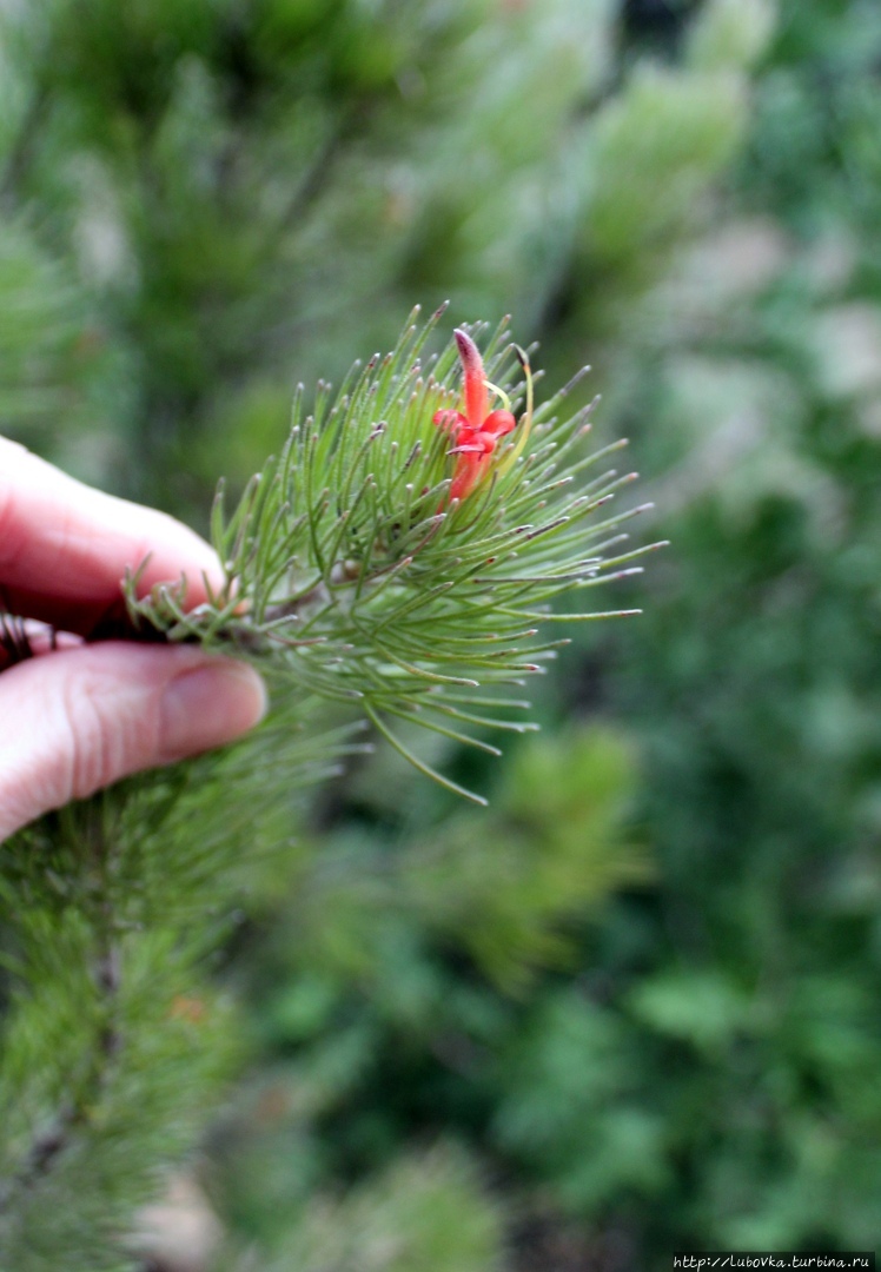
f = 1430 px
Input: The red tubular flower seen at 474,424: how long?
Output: about 0.023 metres
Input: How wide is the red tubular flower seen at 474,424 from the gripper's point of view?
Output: about 0.012 metres
